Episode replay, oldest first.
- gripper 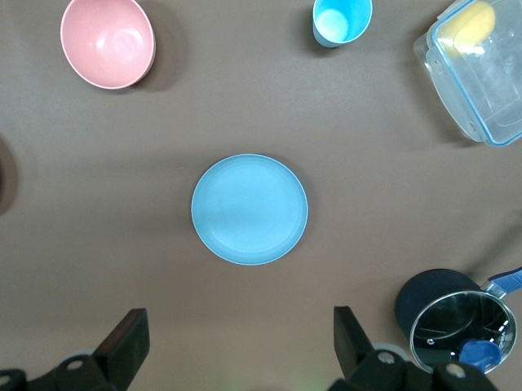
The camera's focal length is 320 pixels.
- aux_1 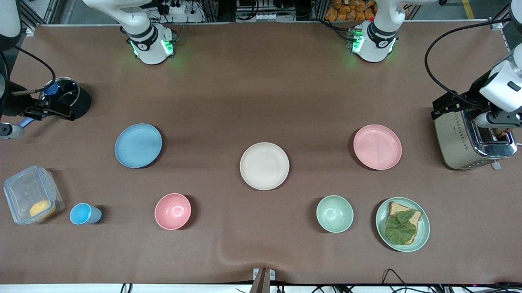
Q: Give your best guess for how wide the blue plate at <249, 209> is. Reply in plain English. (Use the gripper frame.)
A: I'd estimate 20.5 cm.
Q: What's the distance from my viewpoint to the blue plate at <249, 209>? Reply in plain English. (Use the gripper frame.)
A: Around 56.8 cm.
